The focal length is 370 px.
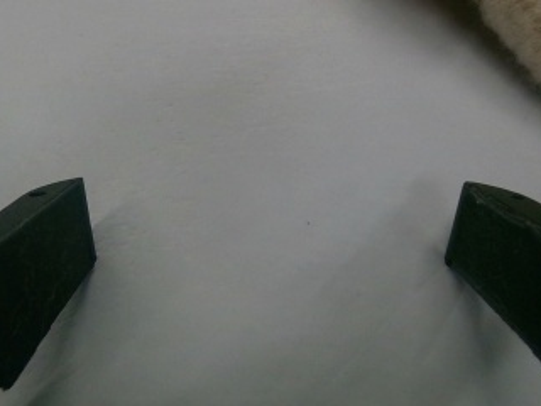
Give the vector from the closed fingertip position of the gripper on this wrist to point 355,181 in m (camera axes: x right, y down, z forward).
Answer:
(0.023, -0.008, 0.001)

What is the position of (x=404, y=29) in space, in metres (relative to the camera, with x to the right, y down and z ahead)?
(0.049, -0.064, 0.139)

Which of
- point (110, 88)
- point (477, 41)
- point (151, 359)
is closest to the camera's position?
point (151, 359)

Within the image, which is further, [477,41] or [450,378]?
[477,41]

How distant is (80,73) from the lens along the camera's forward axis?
0.120 metres

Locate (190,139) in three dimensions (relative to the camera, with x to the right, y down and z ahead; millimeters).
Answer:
(-25, -20, 114)

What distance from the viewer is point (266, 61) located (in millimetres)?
129

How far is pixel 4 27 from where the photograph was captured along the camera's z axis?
0.125 meters

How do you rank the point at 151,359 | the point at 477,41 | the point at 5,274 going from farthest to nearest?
the point at 477,41
the point at 151,359
the point at 5,274

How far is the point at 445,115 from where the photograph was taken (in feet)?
0.411

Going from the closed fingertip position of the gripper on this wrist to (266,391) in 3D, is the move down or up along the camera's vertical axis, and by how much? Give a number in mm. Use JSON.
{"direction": "down", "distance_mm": 44}

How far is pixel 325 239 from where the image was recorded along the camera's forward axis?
0.105 m

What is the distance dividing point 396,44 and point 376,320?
0.098 m

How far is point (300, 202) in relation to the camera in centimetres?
10.9

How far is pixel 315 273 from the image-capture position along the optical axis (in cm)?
10.1

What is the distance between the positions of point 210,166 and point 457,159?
0.077 meters

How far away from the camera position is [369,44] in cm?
13.5

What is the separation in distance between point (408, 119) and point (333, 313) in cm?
6.9

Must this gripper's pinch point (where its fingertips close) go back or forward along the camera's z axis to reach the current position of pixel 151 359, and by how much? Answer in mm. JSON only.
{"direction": "back", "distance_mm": 23}

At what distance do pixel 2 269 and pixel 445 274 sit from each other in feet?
0.342

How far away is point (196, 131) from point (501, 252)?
86 millimetres

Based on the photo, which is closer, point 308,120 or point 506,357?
point 506,357

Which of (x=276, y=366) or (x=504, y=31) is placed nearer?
(x=276, y=366)

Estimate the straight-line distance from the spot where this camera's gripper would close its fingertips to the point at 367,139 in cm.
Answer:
3.7

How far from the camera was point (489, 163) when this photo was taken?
12.0 cm

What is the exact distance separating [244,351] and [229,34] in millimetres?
107

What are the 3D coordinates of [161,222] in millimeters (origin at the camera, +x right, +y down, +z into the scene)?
(-31, 6, 103)
